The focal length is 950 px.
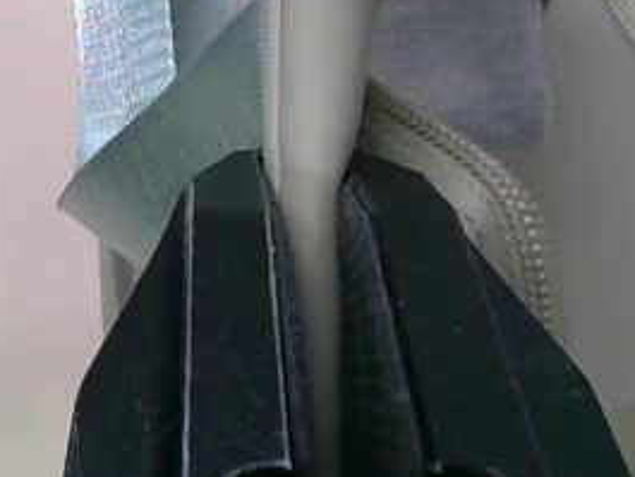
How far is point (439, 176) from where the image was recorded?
94mm

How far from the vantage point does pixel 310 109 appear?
83 millimetres

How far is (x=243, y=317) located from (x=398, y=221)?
0.016 meters

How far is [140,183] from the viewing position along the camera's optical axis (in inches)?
4.67

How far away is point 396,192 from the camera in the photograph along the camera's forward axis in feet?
0.261

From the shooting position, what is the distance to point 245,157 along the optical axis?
0.281 feet

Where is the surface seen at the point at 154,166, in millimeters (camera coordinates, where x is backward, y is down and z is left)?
(-116, -9, 20)

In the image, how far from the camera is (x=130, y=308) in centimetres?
7.0

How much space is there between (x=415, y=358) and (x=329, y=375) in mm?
15

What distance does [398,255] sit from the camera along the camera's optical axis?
0.240 feet

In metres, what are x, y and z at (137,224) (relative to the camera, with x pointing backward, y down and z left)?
(-0.123, -0.002, 0.024)

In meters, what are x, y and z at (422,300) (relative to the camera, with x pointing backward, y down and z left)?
(-0.070, 0.004, -0.007)

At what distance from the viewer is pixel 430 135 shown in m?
0.093

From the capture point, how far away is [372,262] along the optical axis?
7.3 cm
